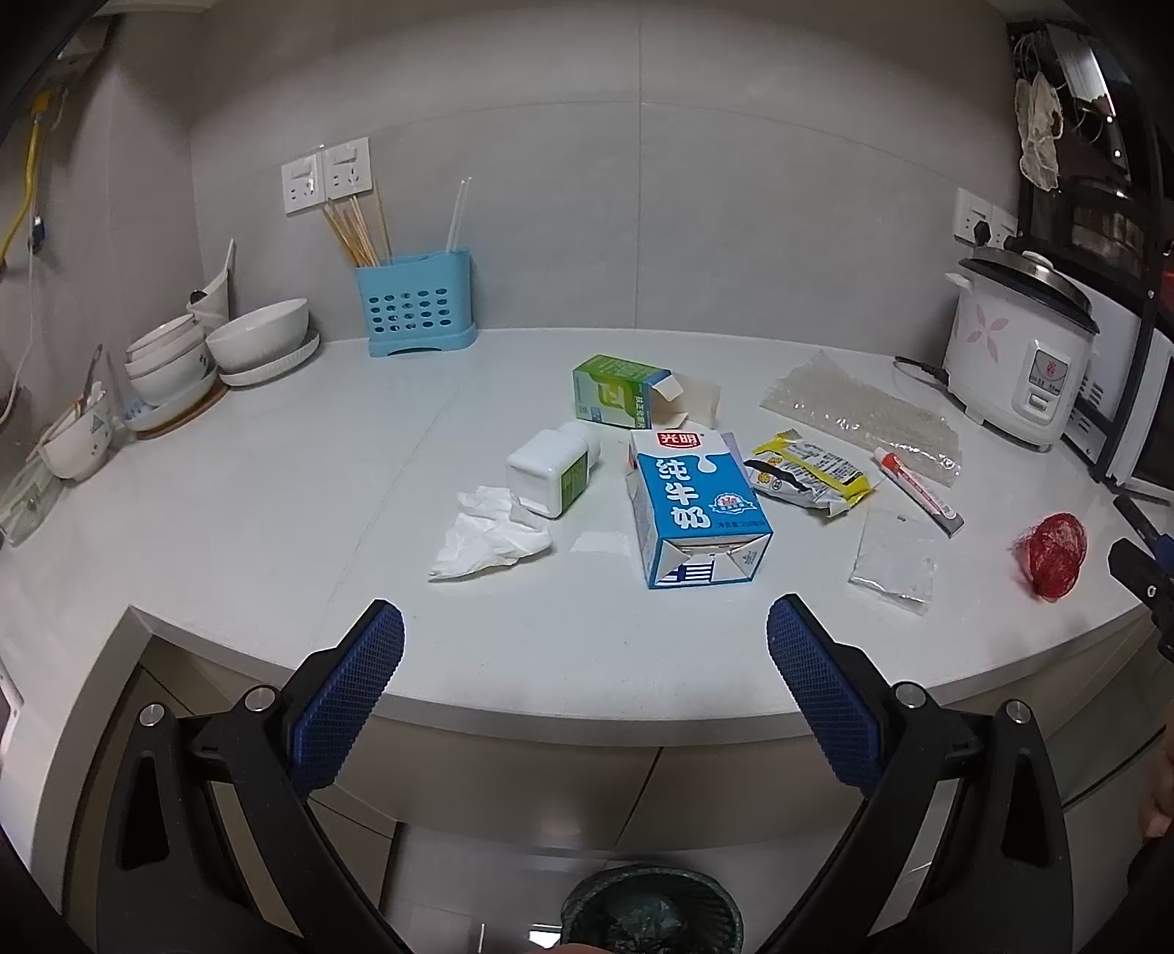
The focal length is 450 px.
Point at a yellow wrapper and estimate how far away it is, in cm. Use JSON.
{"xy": [811, 478], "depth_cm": 29.8}
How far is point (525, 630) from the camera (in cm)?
22.6
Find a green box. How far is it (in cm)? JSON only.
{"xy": [624, 393], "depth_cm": 36.3}
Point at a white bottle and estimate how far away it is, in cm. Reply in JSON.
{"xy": [551, 470], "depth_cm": 27.5}
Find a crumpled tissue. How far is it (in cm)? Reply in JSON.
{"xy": [485, 536], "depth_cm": 27.8}
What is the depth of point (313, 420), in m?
0.43
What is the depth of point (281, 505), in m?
0.31
